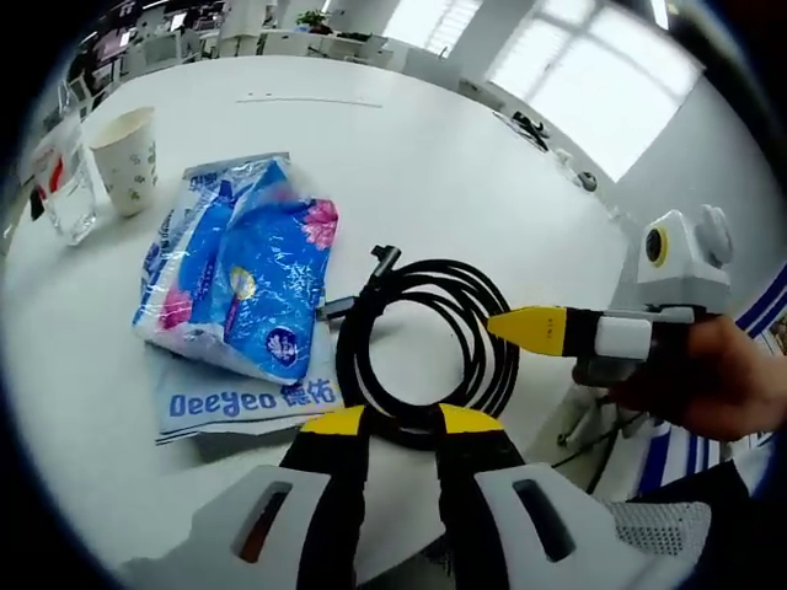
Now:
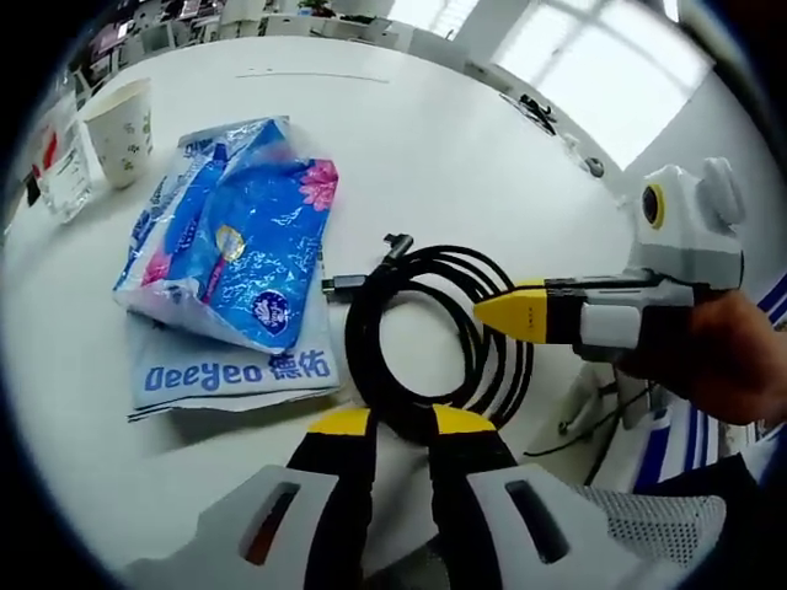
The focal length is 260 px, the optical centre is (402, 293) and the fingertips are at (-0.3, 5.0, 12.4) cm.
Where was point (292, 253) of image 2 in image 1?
[298, 292]
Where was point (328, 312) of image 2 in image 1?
[330, 342]
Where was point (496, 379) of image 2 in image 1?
[485, 393]
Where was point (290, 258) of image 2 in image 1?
[297, 297]
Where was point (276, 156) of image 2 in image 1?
[278, 196]
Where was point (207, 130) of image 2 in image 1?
[211, 164]
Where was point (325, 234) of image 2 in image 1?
[327, 272]
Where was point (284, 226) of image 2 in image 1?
[290, 266]
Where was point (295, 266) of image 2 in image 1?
[302, 304]
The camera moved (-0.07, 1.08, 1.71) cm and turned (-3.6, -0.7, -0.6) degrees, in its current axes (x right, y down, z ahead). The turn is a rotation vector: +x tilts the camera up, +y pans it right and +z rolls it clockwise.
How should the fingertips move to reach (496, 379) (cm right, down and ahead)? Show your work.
In image 1: (485, 393)
Lens distortion: small
With the camera's turn undone = (485, 393) rotated by (3.6, 0.7, 0.6) degrees = (486, 376)
Shift in x = 486 − 496 = -10 px
Pixels from centre = 486 − 402 = 84 px
Depth = (focal length × move right − pixels from centre × move ahead) ÷ shift = (260 × (-0.07) − 84 × 1.71) ÷ (-10) = (-18.2 − 143.64) ÷ (-10) = -161.84 ÷ (-10) = 16.2 cm
Right of the camera ≈ 6.4 cm
Down from the camera ≈ 5.8 cm
Offset = (right, down, depth) − fingertips = (6.4, 5.8, 16.2) − (-0.3, 5.0, 12.4) = (6.7, 0.8, 3.8) cm
Is that point where the fingertips would close? no
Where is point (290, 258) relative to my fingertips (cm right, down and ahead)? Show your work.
In image 1: (297, 297)
Lens distortion: too large to triangulate
Depth by eye ≈ 13.0 cm
Right of the camera ≈ -6.0 cm
Down from the camera ≈ -1.9 cm
Offset = (right, down, depth) − fingertips = (-6.0, -1.9, 13.0) − (-0.3, 5.0, 12.4) = (-5.7, -6.9, 0.6) cm
Is that point where the fingertips would close? no
